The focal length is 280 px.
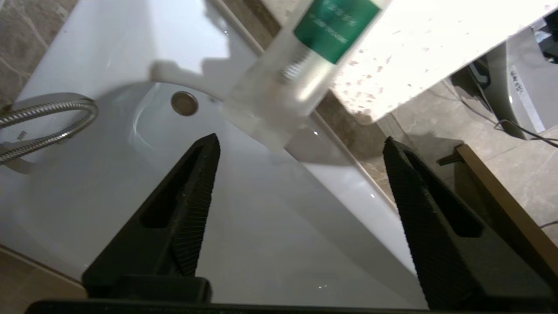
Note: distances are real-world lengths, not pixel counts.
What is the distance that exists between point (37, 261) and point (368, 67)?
26.53 inches

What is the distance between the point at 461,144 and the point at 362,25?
114.9 centimetres

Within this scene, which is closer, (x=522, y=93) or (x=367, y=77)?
(x=367, y=77)

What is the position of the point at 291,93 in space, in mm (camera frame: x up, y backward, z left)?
(34, -142, -6)

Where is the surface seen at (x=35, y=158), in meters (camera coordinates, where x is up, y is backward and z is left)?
(0.004, -0.402, 0.351)

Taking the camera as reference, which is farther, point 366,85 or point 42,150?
point 42,150

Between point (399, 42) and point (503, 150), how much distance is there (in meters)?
1.180

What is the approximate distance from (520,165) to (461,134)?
8.80 inches

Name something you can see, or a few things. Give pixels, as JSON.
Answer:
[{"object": "packet", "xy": [305, 57]}]

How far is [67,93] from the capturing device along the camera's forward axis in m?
0.332

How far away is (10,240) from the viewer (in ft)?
1.624

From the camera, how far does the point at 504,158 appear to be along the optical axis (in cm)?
101.3

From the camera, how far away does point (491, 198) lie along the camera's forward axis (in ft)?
2.712

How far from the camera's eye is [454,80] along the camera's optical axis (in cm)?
93.4

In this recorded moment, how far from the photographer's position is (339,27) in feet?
0.395

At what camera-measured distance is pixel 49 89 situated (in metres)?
0.328

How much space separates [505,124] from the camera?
2.550 ft

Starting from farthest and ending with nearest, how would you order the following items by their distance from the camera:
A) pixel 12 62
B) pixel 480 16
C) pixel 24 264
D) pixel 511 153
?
pixel 511 153 > pixel 24 264 > pixel 12 62 > pixel 480 16
